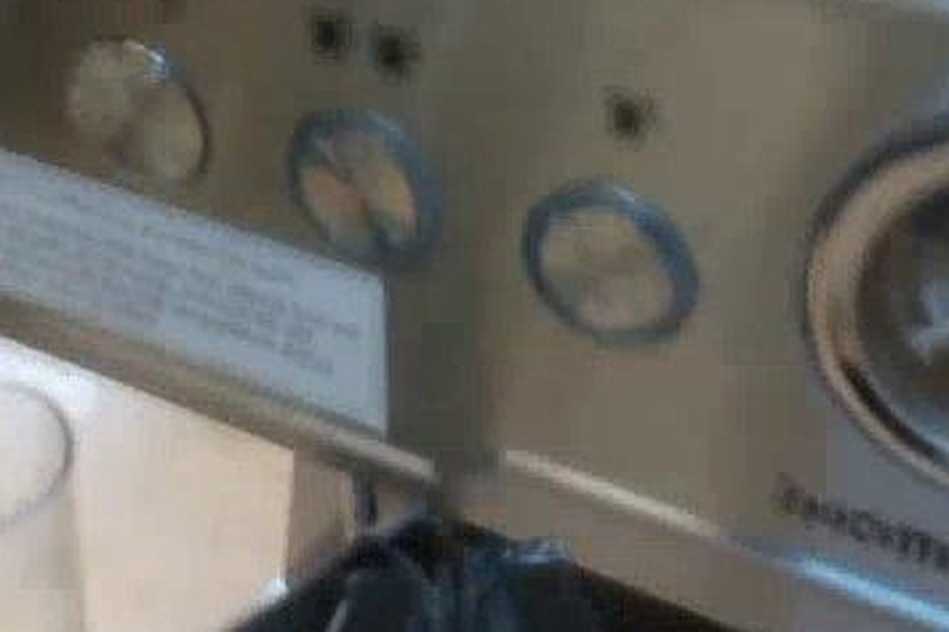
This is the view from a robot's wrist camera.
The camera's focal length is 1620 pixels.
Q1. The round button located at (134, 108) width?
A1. 1.9 cm.

